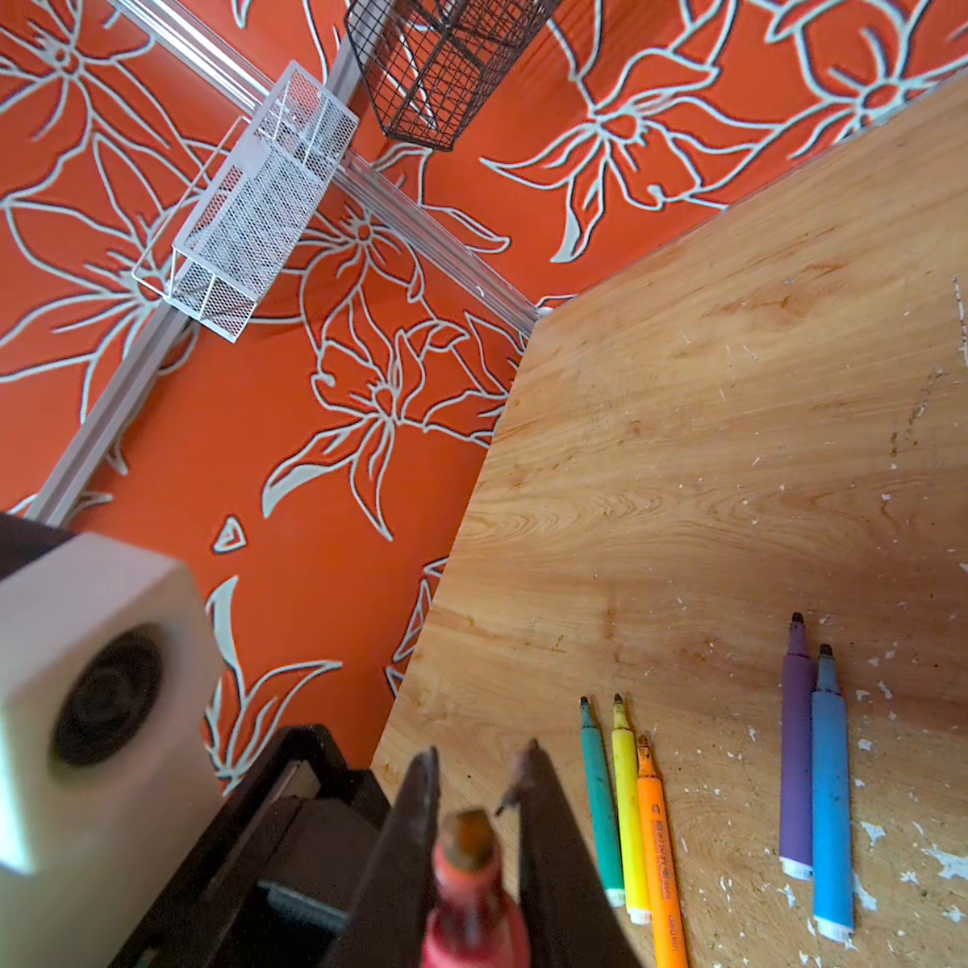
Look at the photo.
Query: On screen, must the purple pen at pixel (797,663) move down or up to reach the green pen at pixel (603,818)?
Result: down
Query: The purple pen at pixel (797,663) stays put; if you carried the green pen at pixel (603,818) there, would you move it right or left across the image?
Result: right
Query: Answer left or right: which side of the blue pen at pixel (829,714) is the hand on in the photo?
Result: left
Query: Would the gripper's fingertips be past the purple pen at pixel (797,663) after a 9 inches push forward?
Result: yes
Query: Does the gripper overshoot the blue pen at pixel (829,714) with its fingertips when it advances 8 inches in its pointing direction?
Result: yes
